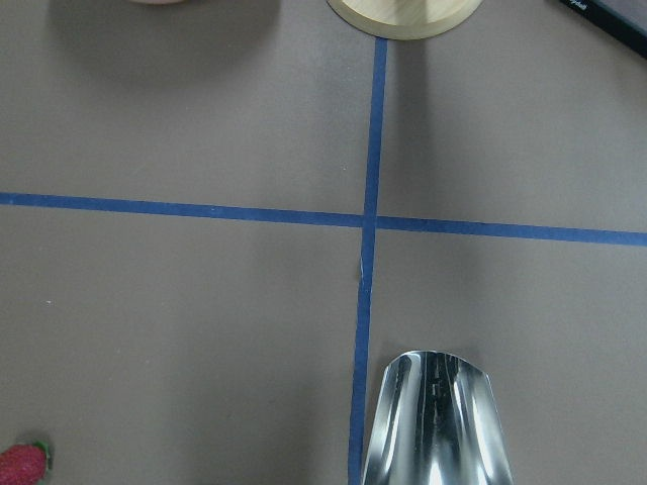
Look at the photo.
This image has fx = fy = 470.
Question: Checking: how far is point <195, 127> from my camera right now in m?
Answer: roughly 0.379 m

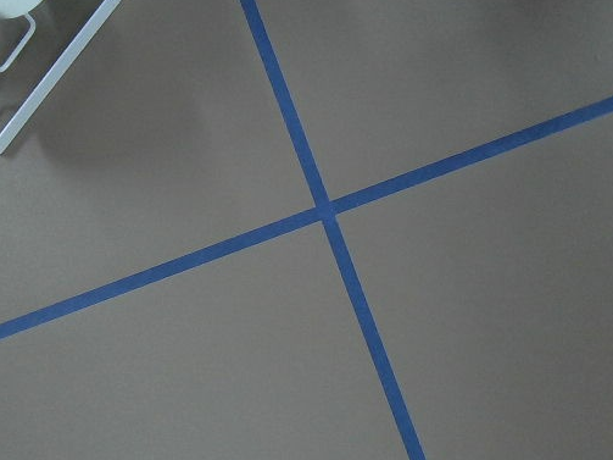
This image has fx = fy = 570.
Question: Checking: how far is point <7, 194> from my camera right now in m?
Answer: roughly 0.402 m

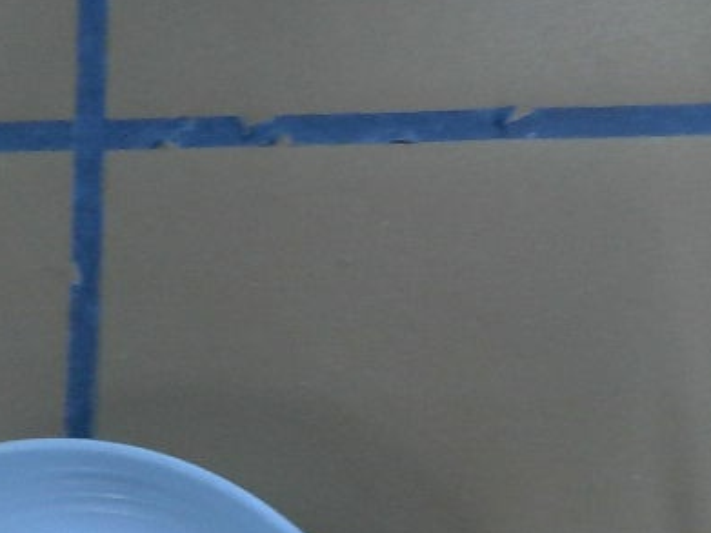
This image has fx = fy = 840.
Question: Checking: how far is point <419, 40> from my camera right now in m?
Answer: roughly 0.263 m

